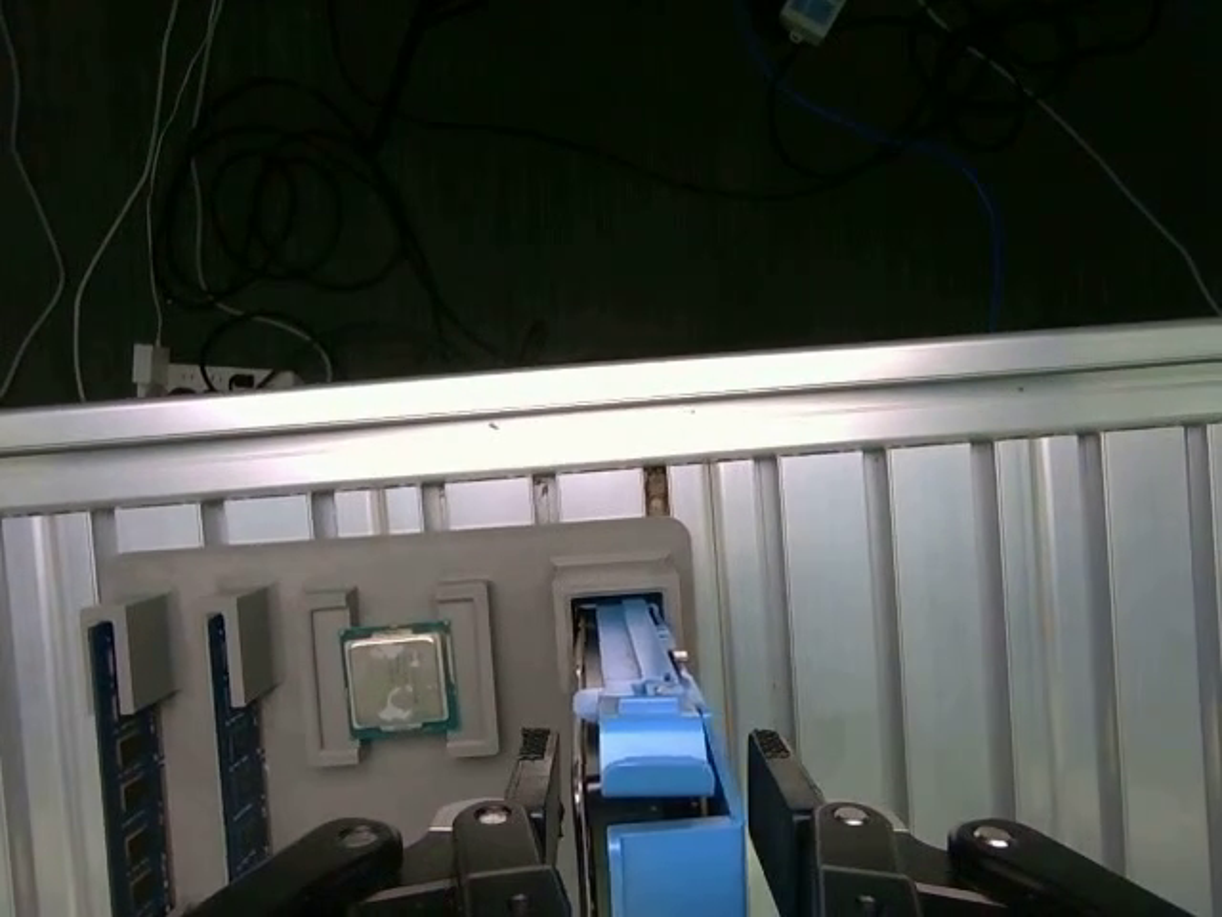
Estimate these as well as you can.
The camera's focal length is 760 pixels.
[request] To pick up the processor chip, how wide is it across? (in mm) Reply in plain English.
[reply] roughly 33 millimeters
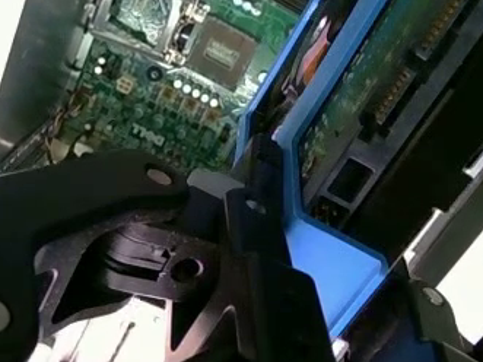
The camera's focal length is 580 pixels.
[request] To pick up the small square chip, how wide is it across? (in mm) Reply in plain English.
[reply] roughly 41 millimeters
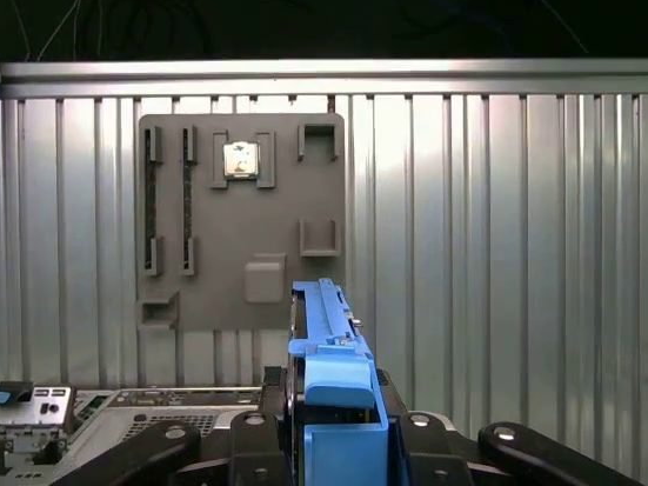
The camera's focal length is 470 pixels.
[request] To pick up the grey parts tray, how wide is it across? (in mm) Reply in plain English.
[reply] roughly 201 millimeters
